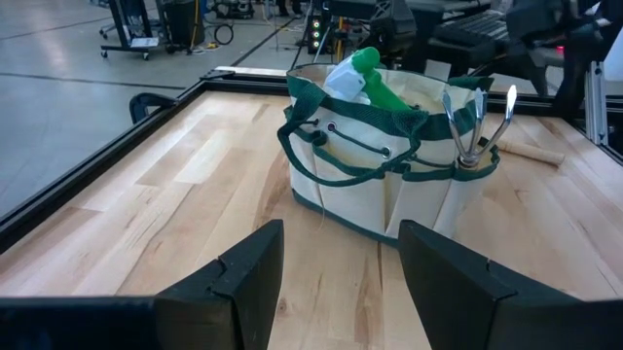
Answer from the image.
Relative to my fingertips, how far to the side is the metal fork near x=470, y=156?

Best guess: 10.5 centimeters right.

